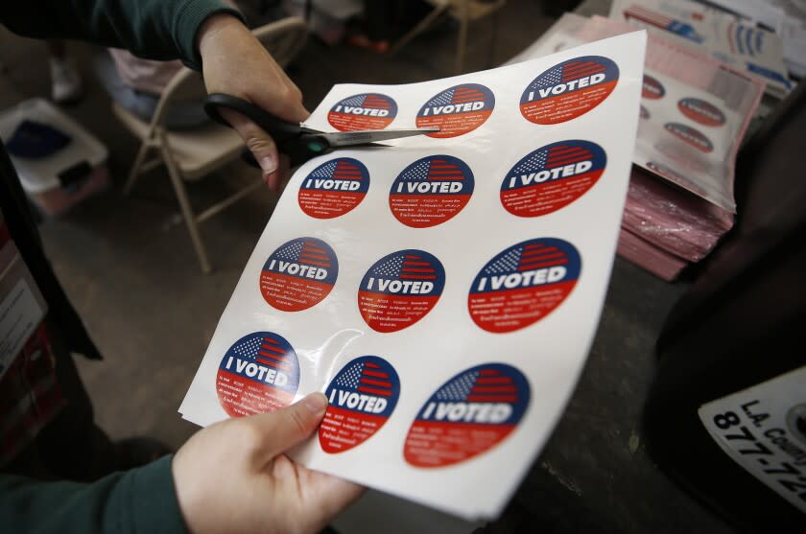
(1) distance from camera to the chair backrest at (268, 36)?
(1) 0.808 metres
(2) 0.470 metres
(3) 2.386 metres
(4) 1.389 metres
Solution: 1
